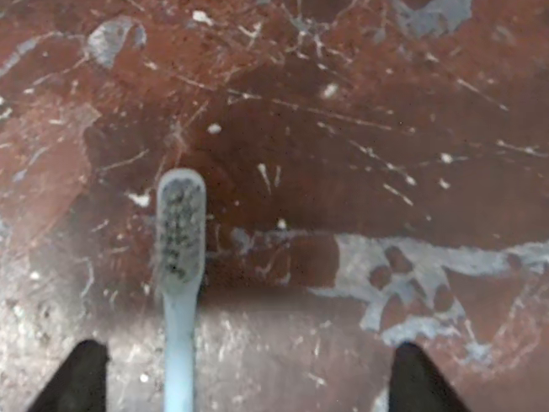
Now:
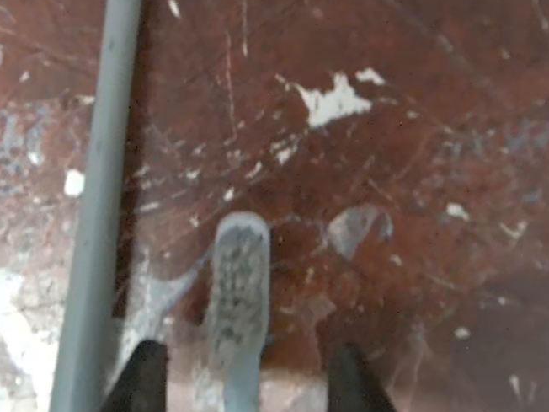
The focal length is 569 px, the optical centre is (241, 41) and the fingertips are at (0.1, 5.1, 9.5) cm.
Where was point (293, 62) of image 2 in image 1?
out of view
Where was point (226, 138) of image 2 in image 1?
out of view
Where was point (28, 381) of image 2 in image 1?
out of view
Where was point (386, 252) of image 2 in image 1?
[141, 59]
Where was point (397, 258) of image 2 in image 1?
[152, 64]
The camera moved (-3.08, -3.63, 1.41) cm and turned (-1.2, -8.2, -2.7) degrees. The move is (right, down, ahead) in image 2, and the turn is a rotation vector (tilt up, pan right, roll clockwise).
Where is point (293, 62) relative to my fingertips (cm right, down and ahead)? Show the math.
Match in image 1: out of view, so can't triangulate
Depth by eye ≈ 10.4 cm
Right of the camera = (x − centre x) × depth ÷ focal length = (293 − 241) × 10.4 ÷ 569 = 1.0 cm
Down from the camera = (y − centre y) × depth ÷ focal length = (62 − 41) × 10.4 ÷ 569 = 0.4 cm
Offset = (right, down, depth) − fingertips = (1.0, 0.4, 10.4) − (0.1, 5.1, 9.5) = (0.9, -4.7, 0.9) cm
Between the fingers? no
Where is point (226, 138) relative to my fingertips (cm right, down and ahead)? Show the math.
Match in image 1: out of view, so can't triangulate
Depth by eye ≈ 10.6 cm
Right of the camera = (x − centre x) × depth ÷ focal length = (226 − 241) × 10.6 ÷ 569 = -0.3 cm
Down from the camera = (y − centre y) × depth ÷ focal length = (138 − 41) × 10.6 ÷ 569 = 1.8 cm
Offset = (right, down, depth) − fingertips = (-0.3, 1.8, 10.6) − (0.1, 5.1, 9.5) = (-0.4, -3.3, 1.1) cm
Between the fingers? no
